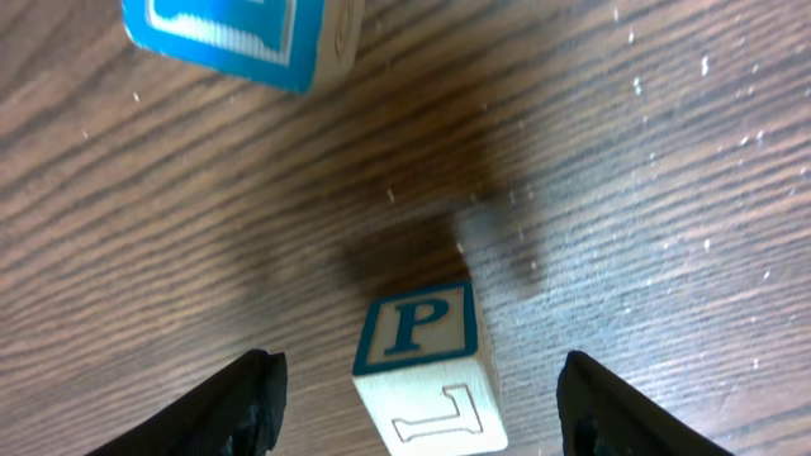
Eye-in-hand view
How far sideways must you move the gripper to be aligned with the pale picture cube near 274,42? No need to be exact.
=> 2 cm to the left
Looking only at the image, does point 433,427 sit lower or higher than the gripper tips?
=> lower
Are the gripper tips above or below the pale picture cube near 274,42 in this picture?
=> below
